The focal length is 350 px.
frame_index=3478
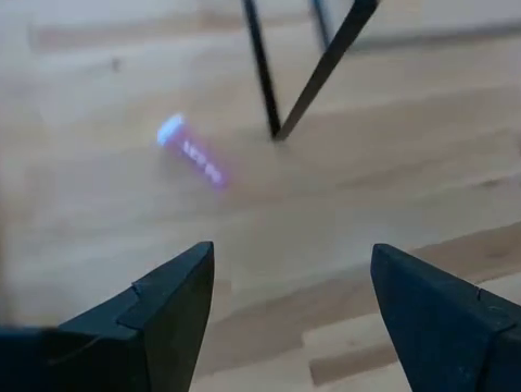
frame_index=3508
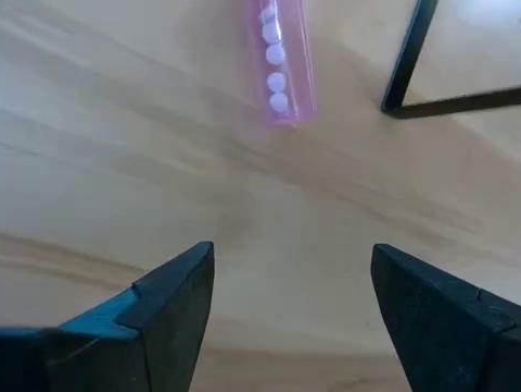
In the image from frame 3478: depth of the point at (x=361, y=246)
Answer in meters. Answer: 0.303 m
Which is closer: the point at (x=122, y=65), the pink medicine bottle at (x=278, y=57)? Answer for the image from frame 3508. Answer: The point at (x=122, y=65)
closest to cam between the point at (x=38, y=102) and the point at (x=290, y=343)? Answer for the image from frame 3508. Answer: The point at (x=38, y=102)
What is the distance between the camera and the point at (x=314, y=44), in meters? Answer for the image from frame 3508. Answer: 0.159 m
